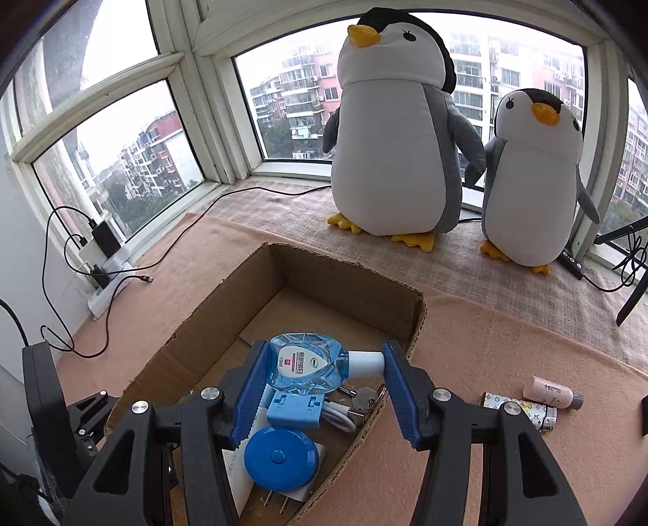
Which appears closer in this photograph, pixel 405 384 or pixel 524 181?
pixel 405 384

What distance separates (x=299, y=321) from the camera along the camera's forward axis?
0.809 feet

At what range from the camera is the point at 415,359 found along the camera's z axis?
0.20m

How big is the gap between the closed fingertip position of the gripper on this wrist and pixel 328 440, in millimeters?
94

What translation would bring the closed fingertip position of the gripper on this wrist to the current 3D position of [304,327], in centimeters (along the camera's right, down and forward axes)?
(-2.2, 0.8, 11.2)

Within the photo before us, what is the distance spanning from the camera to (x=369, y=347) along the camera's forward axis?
0.702 feet

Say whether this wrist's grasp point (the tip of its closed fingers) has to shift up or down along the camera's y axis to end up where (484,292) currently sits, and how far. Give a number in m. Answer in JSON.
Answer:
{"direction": "up", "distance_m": 0.024}

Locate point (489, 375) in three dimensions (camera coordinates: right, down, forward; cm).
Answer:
(14.5, 8.3, 17.5)

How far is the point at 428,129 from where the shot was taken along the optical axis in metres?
0.21

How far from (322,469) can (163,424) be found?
0.14m

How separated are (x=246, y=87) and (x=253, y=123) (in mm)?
93

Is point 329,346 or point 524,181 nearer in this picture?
point 329,346

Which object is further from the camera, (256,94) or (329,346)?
(256,94)

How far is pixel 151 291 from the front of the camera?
33.6cm

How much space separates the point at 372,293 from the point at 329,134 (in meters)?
0.24

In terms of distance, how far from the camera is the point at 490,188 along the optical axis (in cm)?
22.7

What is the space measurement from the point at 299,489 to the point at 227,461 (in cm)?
5.5

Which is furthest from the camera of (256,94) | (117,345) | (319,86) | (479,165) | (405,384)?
(256,94)

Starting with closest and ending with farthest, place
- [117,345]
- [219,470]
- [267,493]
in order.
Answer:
[219,470], [267,493], [117,345]

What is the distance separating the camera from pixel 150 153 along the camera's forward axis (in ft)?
1.33

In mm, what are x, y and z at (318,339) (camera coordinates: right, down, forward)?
(-3, 28, 118)

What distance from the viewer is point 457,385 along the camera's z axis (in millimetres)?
178

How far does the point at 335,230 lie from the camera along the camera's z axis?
35.0 centimetres

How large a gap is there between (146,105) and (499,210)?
676mm

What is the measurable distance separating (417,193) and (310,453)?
0.873 ft

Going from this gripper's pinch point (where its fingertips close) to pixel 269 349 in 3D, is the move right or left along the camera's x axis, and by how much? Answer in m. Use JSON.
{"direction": "left", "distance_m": 0.027}

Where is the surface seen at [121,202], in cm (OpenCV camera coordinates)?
(-45.0, -17.3, 39.5)
